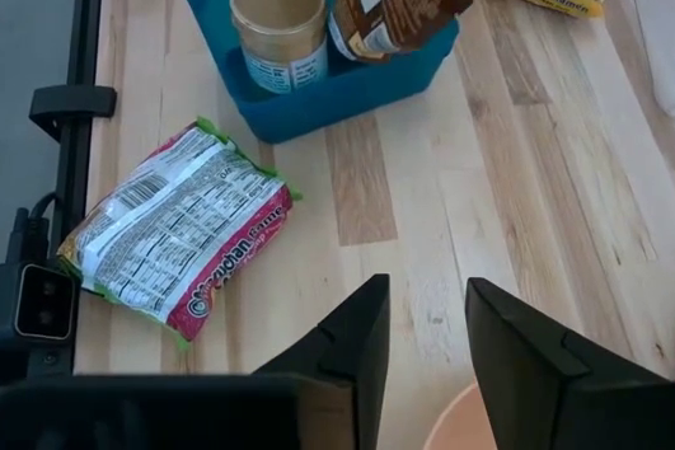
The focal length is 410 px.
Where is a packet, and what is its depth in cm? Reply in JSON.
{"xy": [190, 219], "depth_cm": 26.7}
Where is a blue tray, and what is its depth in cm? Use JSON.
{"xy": [361, 87], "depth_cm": 32.3}
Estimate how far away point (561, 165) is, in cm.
37.1
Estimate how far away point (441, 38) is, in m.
0.321
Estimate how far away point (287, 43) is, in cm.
25.5
